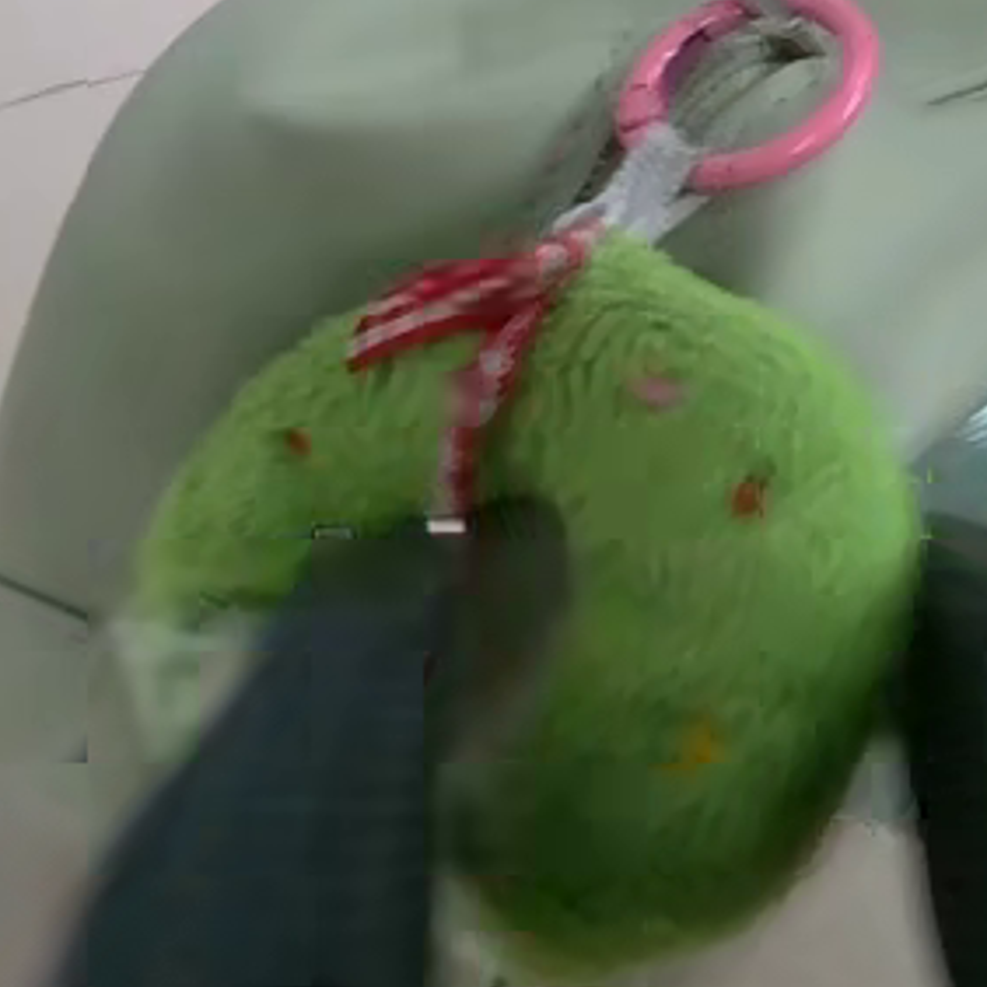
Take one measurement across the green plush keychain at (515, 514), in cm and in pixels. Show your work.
True size ~ 5.2 cm
Edges: (319, 330), (833, 815)
Size in pixels = sqrt((833 - 319)**2 + (815 - 330)**2) = 707 px
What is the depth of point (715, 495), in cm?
8.9
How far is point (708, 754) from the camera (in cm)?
9.0
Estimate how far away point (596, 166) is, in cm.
11.9
